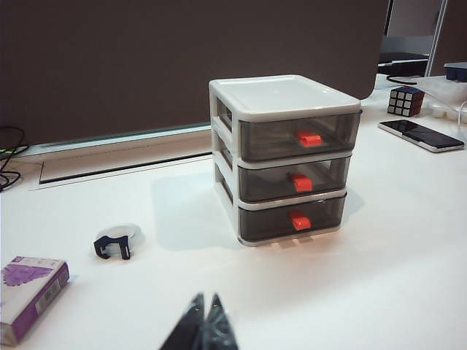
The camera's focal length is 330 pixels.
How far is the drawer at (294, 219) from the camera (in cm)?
40.4
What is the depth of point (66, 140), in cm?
63.7
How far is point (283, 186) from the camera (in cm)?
35.4
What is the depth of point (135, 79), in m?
0.63
